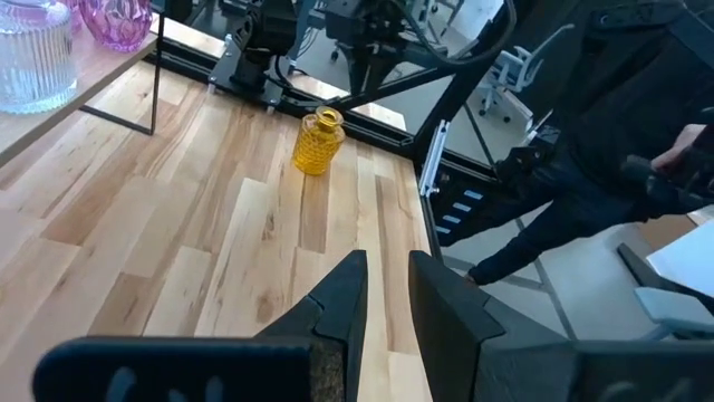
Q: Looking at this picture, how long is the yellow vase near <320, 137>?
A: 10.8 cm.
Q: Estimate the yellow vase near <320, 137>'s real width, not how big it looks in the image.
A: 6.6 cm.
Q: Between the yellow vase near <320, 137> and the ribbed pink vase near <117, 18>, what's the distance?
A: 28.7 cm.
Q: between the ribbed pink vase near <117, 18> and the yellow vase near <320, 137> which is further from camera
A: The yellow vase.
